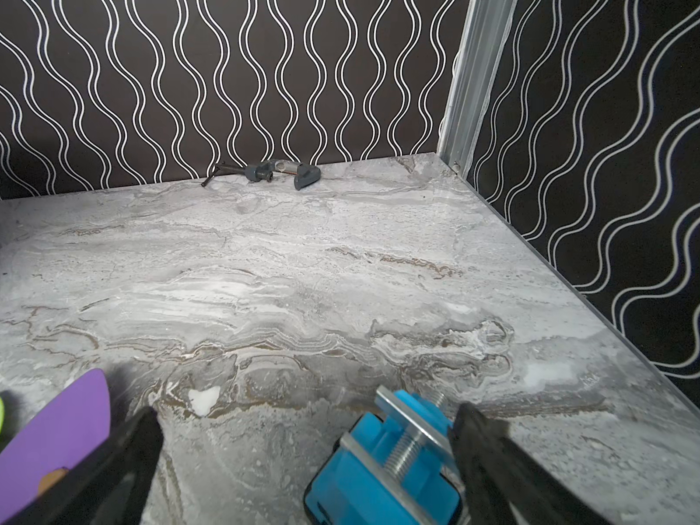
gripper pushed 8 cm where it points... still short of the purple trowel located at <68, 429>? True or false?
False
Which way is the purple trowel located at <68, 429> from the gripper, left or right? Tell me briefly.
Left for the purple trowel located at <68, 429>.
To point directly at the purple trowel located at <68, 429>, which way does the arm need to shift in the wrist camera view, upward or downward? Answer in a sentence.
Camera frame says down.
